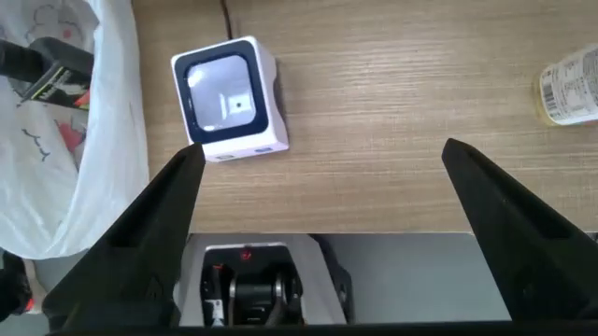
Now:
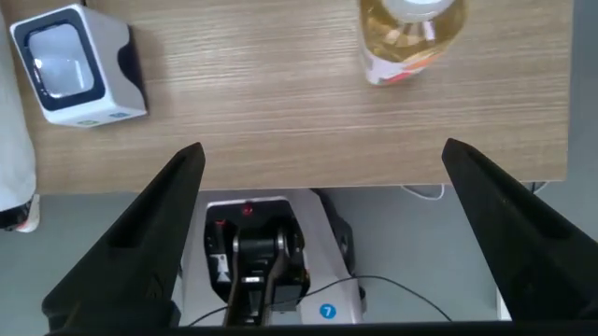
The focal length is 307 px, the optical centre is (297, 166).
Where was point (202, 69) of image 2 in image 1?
[353, 104]
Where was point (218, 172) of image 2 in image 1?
[365, 214]
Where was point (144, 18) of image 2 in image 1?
[291, 51]
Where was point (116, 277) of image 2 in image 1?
on the gripper
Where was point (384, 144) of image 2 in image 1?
[560, 189]
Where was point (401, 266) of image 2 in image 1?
[454, 310]
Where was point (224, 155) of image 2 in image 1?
[374, 196]
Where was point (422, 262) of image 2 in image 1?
[477, 307]
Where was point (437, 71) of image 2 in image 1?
out of view
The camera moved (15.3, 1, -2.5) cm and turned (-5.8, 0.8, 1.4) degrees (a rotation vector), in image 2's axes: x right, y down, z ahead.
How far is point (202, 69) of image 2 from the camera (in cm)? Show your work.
In image 1: (353, 104)
Lens distortion: small
With the camera's turn undone = (353, 104) rotated by (5.8, -0.8, -1.4) degrees = (348, 70)
Disparity in x = 348 - 202 = 146 px
Pixels from centre = 348 - 297 = 51 px
Depth = (focal length * move right - pixels from centre * move ahead) / disparity = (307 * 15.3 - 51 * (-2.5)) / 146 = (4697.1 - (-127.5)) / 146 = 4824.6 / 146 = 33.0 cm
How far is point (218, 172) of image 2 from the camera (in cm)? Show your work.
In image 1: (365, 214)
Lens distortion: small
With the camera's turn undone = (365, 214) rotated by (5.8, -0.8, -1.4) degrees = (361, 181)
Disparity in x = 361 - 218 = 143 px
Pixels from centre = 361 - 297 = 64 px
Depth = (focal length * move right - pixels from centre * move ahead) / disparity = (307 * 15.3 - 64 * (-2.5)) / 143 = (4697.1 - (-160)) / 143 = 4857.1 / 143 = 34.0 cm
